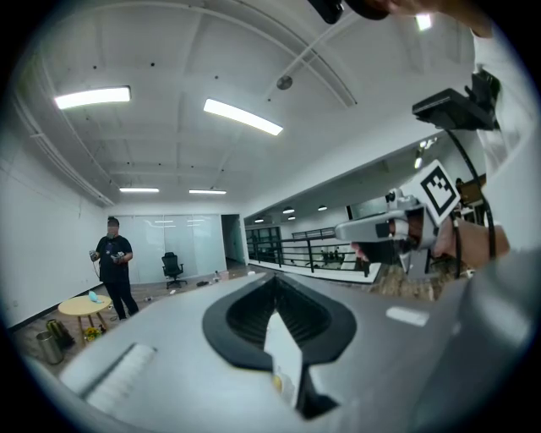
If I'm looking through this camera, how far away is the point at 287,101? Measure in centimetres. Tell me briefly.
Looks like 203 centimetres.
Is the point at 300,267 or the point at 327,114 the nearer one? Tell me briefly.
The point at 327,114 is in front.
Range to the point at 249,132? Measure in centimetres. Tell me briefly.
I'd say 280 centimetres.
quick check: the point at 182,230 or the point at 337,151 closer to cam? Tell me briefly.
The point at 337,151 is in front.
distance camera the point at 281,194
Measure in centimetres. Tell me briefly.
373 centimetres.
How far is the point at 281,194 to the point at 300,267? Measure in centimetres. Tell me briefly.
Just about 222 centimetres.
